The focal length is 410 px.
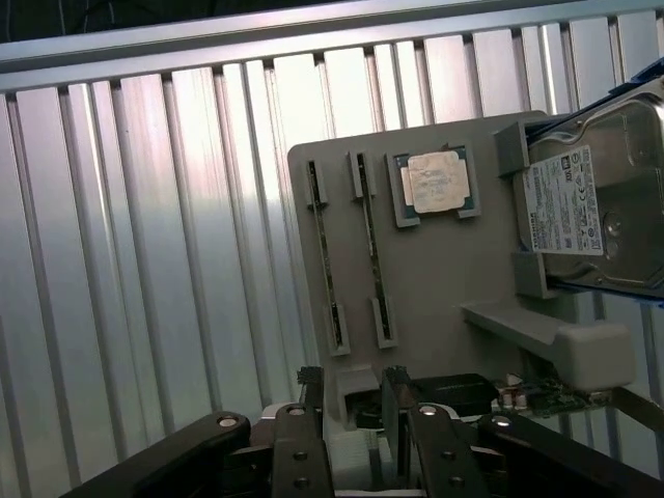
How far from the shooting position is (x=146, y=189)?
0.318 m

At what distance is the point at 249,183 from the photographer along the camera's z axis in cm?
32.0

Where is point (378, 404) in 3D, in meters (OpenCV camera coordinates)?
(0.030, 0.096, 0.260)

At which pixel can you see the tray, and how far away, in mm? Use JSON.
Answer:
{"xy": [446, 292], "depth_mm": 317}

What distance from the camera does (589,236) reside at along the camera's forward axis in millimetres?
231

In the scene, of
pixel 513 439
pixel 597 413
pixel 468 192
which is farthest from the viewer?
pixel 597 413

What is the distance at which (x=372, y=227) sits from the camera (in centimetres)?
29.8

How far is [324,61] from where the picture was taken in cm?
32.5

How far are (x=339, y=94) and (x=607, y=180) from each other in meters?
0.196

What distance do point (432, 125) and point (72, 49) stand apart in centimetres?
28.5

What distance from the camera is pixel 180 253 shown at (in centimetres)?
31.9

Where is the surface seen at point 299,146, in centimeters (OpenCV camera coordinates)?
(-2.4, -8.2, 31.3)

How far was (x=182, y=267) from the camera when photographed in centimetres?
31.9

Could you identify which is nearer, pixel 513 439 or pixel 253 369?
pixel 513 439

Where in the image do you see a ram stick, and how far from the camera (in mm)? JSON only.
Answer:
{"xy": [371, 250], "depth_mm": 306}

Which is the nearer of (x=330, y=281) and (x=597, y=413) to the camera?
(x=330, y=281)

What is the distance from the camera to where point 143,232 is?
1.044 ft

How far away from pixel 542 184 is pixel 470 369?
149 millimetres

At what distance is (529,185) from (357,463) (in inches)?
9.83
